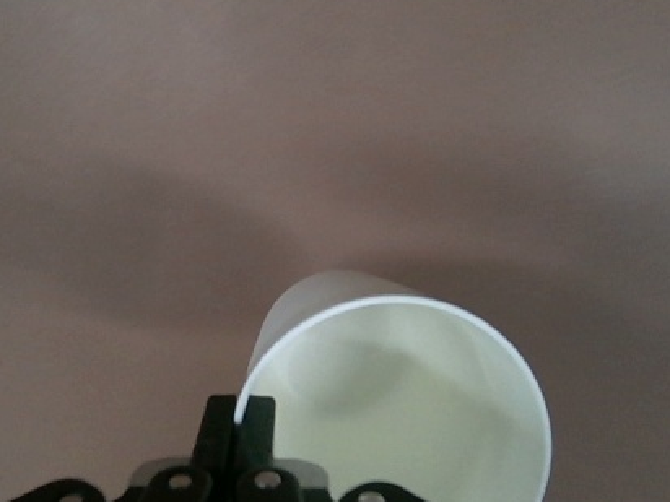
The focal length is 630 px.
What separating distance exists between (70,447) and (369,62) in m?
0.25

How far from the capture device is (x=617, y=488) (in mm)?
330

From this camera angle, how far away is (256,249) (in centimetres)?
30.0

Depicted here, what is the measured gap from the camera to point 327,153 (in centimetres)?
28.9

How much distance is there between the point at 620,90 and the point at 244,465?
9.43 inches

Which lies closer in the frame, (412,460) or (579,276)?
(412,460)

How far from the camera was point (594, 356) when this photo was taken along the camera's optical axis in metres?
0.31

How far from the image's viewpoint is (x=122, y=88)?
28.1cm

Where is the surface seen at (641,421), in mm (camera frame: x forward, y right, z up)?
(322, 147, -82)

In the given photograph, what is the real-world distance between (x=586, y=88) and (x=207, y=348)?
21.3 cm

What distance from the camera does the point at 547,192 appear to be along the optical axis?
0.967ft

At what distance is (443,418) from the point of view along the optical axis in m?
0.21

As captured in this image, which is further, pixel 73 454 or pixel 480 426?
pixel 73 454

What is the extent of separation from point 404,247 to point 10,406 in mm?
219

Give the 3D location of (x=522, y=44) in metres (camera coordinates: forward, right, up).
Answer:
(0.279, 0.082, 0.091)

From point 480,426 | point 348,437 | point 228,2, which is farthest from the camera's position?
point 228,2

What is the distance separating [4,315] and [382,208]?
0.647ft

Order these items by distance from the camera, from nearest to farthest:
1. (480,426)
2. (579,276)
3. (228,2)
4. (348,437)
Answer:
1. (480,426)
2. (348,437)
3. (228,2)
4. (579,276)

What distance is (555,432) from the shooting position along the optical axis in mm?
323

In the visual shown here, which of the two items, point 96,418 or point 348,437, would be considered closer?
point 348,437

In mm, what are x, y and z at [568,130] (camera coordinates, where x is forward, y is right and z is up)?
(288, 103, 54)

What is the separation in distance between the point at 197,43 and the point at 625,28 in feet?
0.61

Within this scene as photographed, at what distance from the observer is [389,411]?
228 mm
